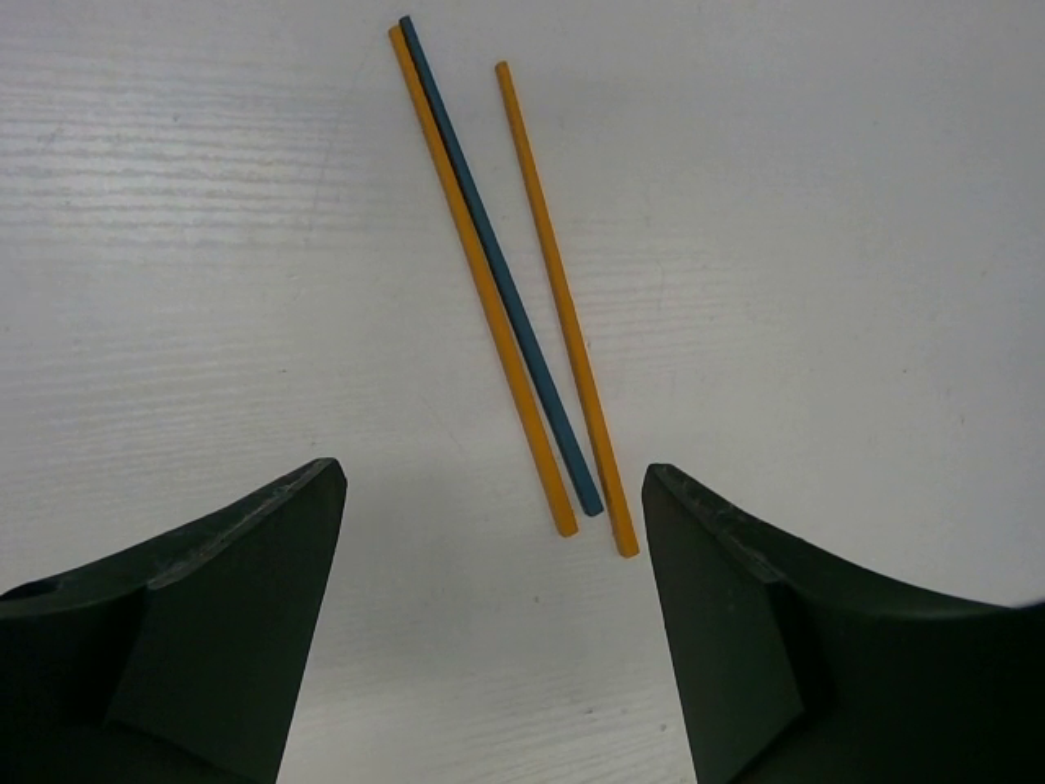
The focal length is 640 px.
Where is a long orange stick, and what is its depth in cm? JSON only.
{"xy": [626, 538], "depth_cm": 24.8}
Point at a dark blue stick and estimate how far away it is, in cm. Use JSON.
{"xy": [572, 453], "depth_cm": 23.9}
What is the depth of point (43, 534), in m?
0.196
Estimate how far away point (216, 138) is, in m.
0.200
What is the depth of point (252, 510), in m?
0.110
